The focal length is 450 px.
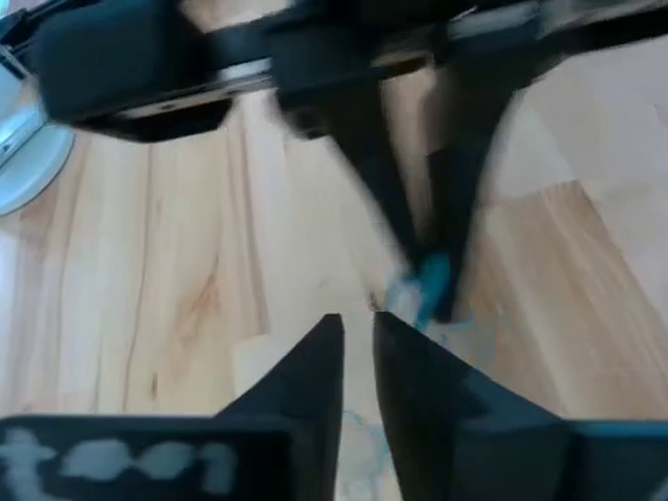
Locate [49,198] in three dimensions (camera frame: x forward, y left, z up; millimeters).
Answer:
(321, 208, 38)

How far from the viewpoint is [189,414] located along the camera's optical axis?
0.687ft

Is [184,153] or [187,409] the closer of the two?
[187,409]

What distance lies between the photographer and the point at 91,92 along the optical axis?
0.104 m

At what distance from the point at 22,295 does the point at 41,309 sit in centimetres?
2.4

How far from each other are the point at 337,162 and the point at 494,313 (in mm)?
118

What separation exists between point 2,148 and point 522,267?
380 millimetres

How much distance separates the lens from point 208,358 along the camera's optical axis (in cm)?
22.0

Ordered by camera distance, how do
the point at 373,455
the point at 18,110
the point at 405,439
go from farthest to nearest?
the point at 18,110 → the point at 373,455 → the point at 405,439

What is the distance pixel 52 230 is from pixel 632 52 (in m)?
0.360

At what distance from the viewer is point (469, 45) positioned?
105mm

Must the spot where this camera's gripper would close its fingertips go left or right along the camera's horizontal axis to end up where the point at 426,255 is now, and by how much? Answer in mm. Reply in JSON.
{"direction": "right", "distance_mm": 19}

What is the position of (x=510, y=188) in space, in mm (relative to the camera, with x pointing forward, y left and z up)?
(212, -82, 29)

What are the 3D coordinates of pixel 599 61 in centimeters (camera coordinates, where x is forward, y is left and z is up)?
(22.9, -13.2, 9.4)

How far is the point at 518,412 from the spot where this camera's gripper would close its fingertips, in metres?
0.052

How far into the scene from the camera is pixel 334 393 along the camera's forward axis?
0.070m

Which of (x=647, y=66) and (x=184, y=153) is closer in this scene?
(x=647, y=66)

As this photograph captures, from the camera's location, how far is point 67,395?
0.236m

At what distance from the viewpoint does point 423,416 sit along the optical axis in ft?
0.229

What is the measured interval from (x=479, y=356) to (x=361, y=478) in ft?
0.219

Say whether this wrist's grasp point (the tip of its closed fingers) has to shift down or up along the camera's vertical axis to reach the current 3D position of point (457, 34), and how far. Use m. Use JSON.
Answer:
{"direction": "up", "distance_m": 0.075}

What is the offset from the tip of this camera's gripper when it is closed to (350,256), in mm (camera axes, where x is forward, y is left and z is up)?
(112, -1, 17)

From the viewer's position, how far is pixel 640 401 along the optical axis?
159 millimetres

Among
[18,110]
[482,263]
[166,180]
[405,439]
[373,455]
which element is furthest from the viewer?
[18,110]

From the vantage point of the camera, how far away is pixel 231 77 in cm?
12.6
